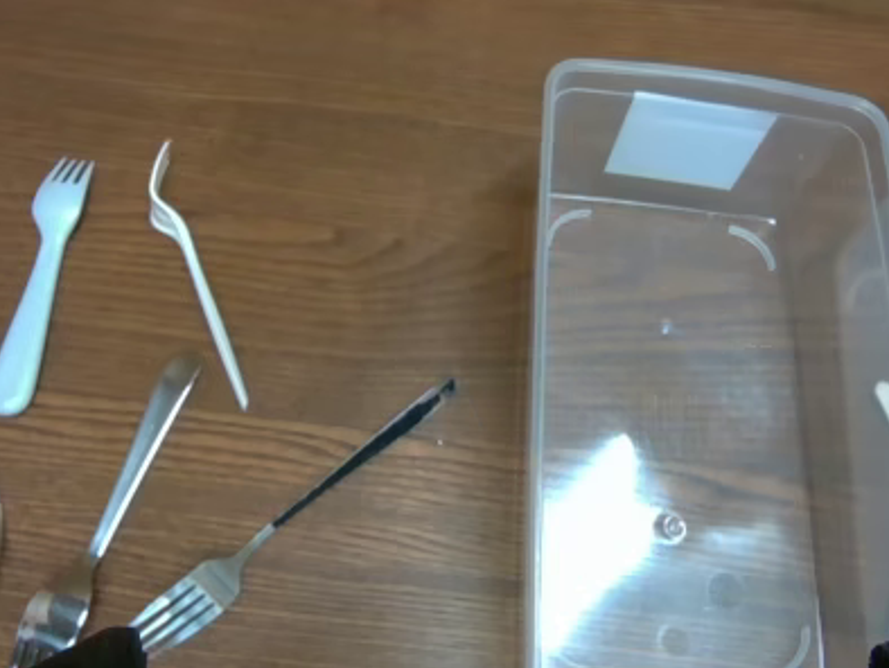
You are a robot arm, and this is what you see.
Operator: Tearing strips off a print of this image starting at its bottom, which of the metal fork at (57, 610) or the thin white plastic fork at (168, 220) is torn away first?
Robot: The metal fork.
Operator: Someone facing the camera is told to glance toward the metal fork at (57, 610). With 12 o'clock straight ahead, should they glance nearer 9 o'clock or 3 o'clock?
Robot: 3 o'clock.
